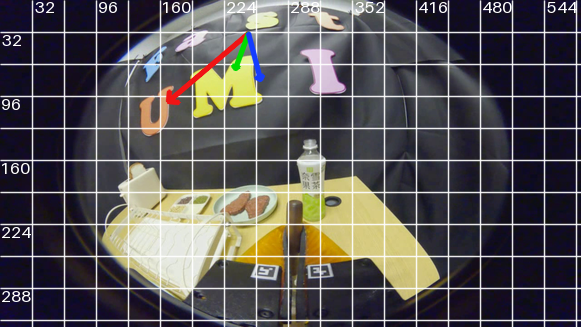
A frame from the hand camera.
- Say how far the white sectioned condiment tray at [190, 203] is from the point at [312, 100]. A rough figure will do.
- around 0.67 m
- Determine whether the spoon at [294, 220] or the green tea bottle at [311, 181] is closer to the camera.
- the spoon
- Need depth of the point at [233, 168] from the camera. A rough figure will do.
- around 0.63 m
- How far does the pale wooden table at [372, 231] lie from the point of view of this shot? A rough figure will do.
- around 0.27 m
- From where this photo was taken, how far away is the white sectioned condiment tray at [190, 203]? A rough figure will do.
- around 0.43 m
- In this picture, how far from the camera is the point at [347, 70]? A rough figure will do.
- around 0.49 m
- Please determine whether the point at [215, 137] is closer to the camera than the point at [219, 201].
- no
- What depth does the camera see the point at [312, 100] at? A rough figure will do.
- around 0.55 m
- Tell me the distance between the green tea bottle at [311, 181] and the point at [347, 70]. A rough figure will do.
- around 0.62 m
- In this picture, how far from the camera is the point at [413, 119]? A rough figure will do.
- around 0.50 m
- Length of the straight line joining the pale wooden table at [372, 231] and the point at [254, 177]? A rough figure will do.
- around 0.54 m
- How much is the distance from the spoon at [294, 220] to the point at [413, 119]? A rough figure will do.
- around 0.79 m
